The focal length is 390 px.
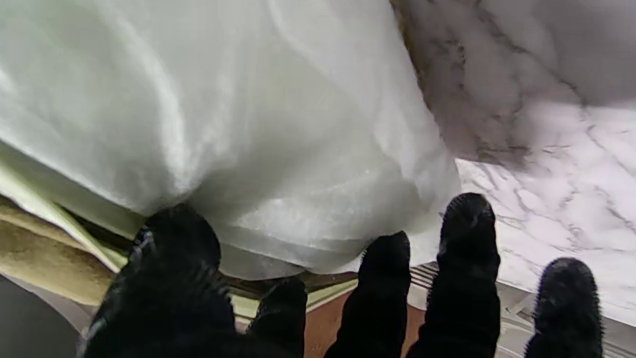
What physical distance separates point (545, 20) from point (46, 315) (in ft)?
3.045

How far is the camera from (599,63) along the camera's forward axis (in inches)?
5.12

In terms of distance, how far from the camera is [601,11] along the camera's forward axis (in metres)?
0.114

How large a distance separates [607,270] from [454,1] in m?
0.255

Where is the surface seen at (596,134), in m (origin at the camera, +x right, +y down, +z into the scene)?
(0.120, -0.019, 0.161)

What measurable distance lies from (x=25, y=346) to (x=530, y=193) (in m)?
0.889

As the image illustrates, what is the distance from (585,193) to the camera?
0.671ft

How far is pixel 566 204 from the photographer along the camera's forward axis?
8.76 inches

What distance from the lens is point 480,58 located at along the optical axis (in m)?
0.155

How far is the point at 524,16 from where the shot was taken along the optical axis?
0.423ft

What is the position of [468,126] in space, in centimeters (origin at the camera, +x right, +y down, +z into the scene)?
(7.9, -2.7, 20.1)

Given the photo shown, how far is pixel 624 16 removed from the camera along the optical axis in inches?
4.41

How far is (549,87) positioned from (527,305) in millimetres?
389

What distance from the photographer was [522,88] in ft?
0.521

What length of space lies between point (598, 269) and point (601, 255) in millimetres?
30

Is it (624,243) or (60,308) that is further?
(60,308)

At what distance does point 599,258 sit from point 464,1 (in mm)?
232

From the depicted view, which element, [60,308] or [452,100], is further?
[60,308]

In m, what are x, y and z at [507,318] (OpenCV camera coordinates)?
(0.230, 0.168, 0.460)

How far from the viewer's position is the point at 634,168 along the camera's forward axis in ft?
0.550
